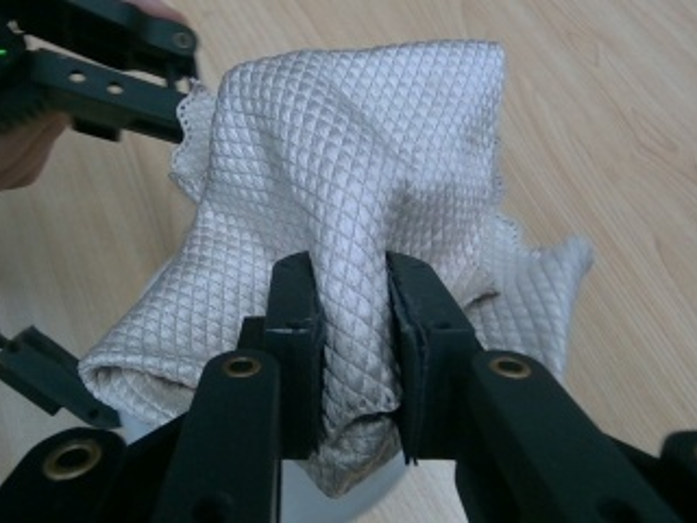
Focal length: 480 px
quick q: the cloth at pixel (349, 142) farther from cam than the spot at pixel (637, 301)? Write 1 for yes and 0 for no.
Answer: 0
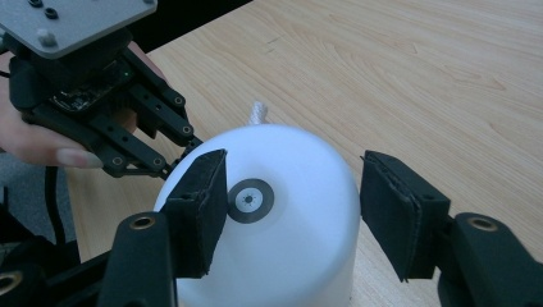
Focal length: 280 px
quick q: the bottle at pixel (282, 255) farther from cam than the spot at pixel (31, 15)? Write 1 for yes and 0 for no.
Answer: 0
